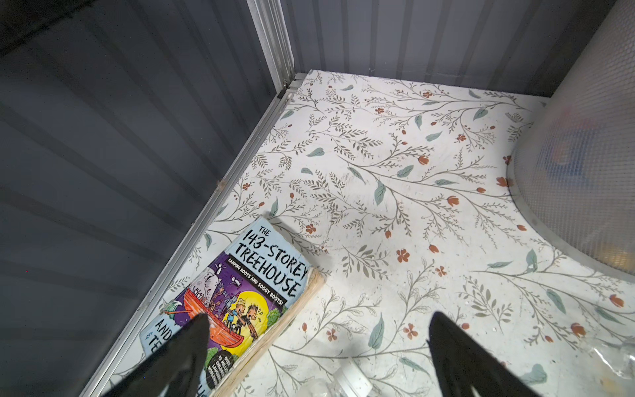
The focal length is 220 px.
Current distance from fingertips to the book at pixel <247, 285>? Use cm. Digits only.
20.3

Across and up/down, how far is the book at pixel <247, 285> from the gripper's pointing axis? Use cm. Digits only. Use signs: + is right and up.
[-8.3, -12.3]

